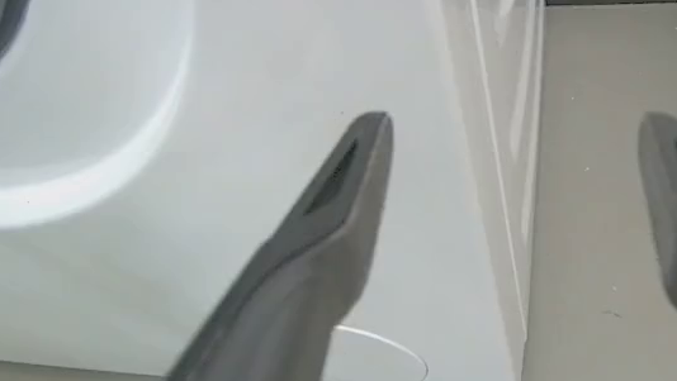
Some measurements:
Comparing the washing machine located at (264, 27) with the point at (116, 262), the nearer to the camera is the washing machine located at (264, 27).
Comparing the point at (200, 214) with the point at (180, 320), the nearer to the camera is the point at (200, 214).
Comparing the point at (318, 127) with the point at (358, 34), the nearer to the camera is the point at (358, 34).
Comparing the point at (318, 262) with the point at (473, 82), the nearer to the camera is the point at (318, 262).
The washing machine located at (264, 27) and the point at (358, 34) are 3.3 cm apart.
